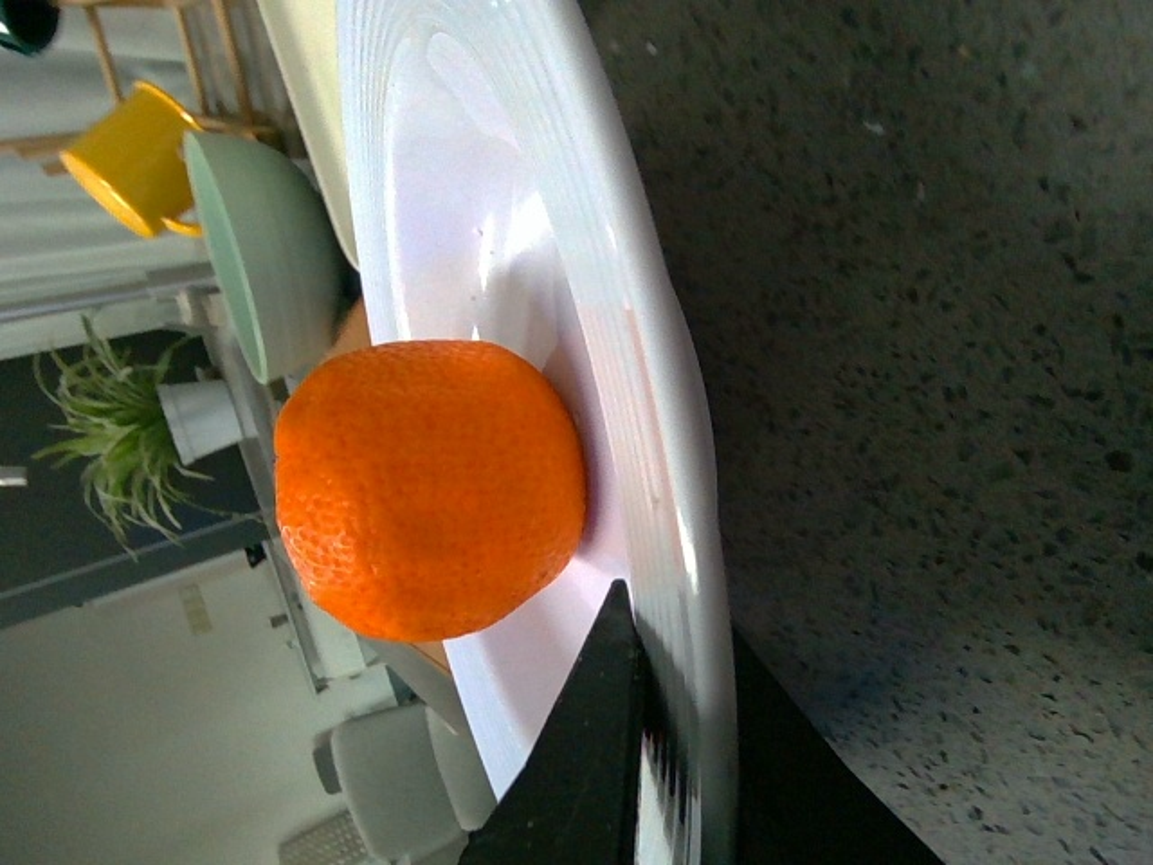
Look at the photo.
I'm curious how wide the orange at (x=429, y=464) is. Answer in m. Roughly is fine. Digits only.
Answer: 0.06
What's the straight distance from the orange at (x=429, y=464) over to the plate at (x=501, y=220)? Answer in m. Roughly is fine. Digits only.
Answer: 0.06
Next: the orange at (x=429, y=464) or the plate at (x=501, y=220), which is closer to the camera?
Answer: orange
